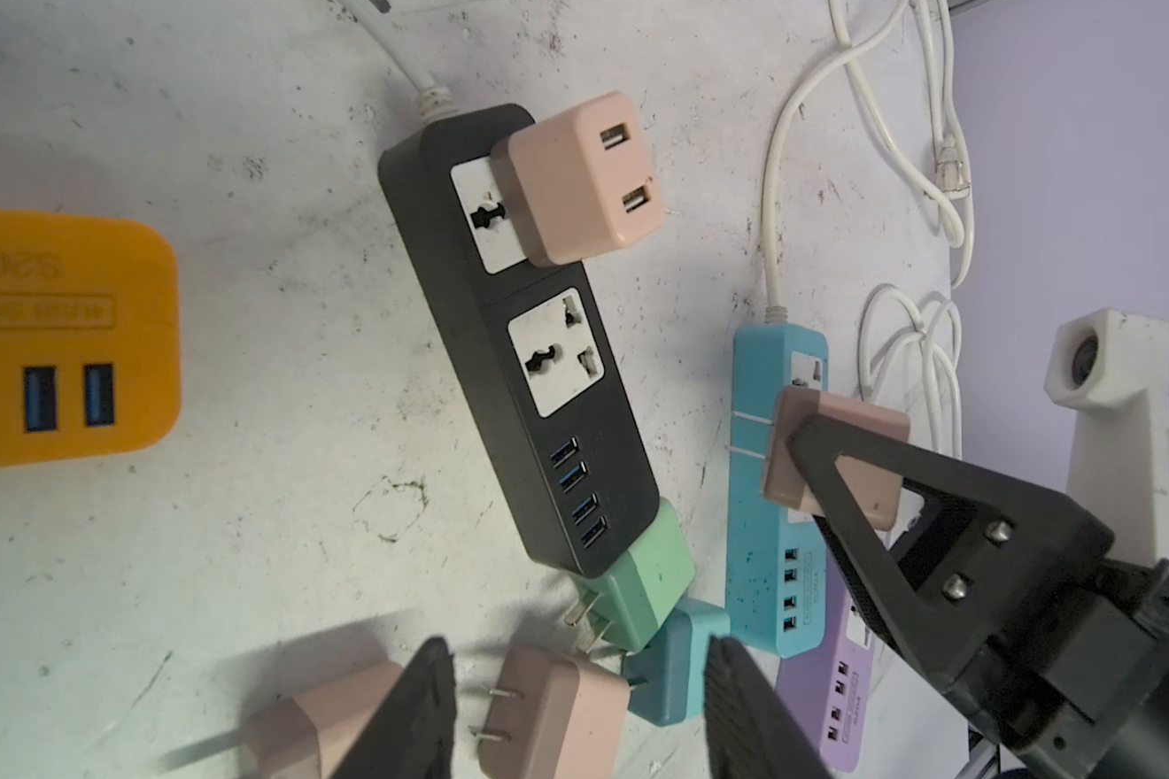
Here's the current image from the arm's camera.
Do you know how wide the seated pink plug located at column 587, row 179 is? Round it. ~5 cm.
At what distance from the camera does the blue power strip located at column 757, row 546 appear? Round it. ~31 cm.
Depth-wise, the loose pink plug located at column 553, row 721 or the seated pink plug located at column 587, row 179: which comes first? The seated pink plug.
please estimate depth for the black power strip located at column 518, row 344
Round it. ~20 cm.
Looking at this photo, what's the depth of the marble counter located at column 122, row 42? Round it. ~16 cm.
I'd like to know the distance between the blue power strip located at column 757, row 546 and the marble counter. Round it. ~31 cm.
